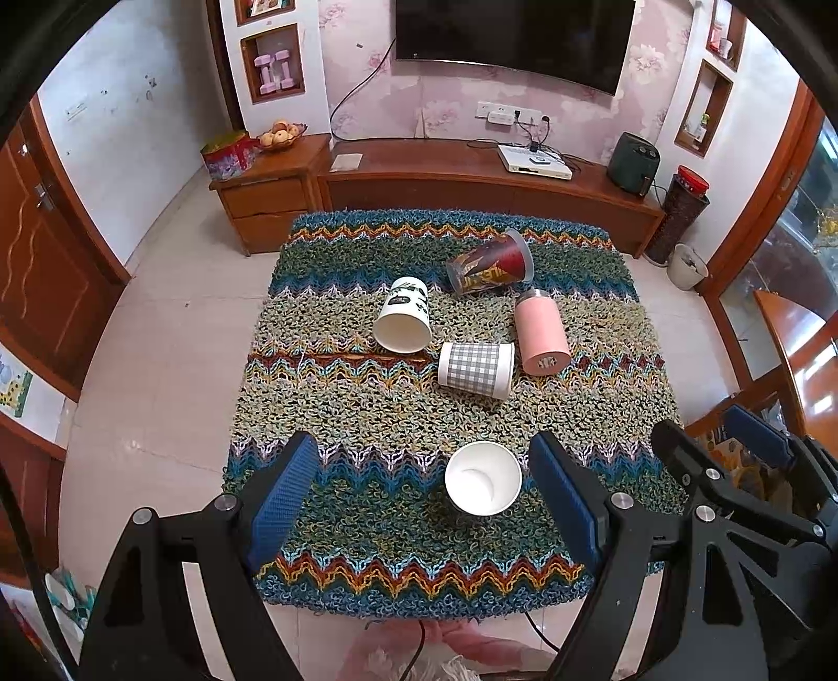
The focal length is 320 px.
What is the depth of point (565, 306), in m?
0.479
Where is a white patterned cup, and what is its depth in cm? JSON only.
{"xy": [472, 367], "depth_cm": 36.0}
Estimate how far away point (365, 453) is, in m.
0.365
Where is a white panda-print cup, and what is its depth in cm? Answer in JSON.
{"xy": [403, 325], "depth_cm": 38.7}
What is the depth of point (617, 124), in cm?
117.8
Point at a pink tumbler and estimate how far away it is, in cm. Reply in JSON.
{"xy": [542, 341], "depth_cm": 37.5}
